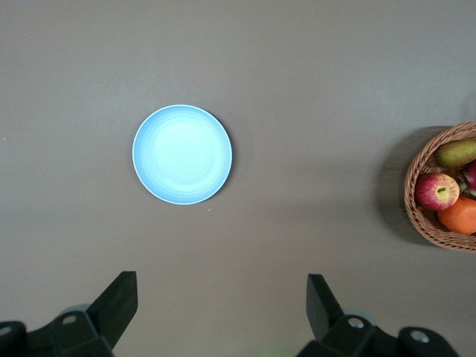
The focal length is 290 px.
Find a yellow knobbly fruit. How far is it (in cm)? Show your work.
Location: (455, 154)
Edge pixels: (455, 140), (455, 167)
Apparent span = 167 − 140 = 27 px
Real span ≈ 4.9 cm
Depth = focal length × real span ÷ apparent span = 290 × 4.9 ÷ 27 = 52.6 cm
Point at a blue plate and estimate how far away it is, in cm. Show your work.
Location: (182, 146)
Edge pixels: (132, 154), (231, 154)
Apparent span = 231 − 132 = 99 px
Real span ≈ 19.7 cm
Depth = focal length × real span ÷ apparent span = 290 × 19.7 ÷ 99 = 57.7 cm
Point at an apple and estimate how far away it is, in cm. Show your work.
Location: (436, 190)
Edge pixels: (433, 210), (440, 173)
Apparent span = √((440 − 433)² + (210 − 173)²) = 38 px
Real span ≈ 6.8 cm
Depth = focal length × real span ÷ apparent span = 290 × 6.8 ÷ 38 = 51.9 cm
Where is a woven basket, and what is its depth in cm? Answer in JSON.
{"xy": [424, 221], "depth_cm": 56.1}
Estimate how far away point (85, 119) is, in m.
0.586
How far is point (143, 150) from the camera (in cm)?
57.9
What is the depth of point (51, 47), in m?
0.564
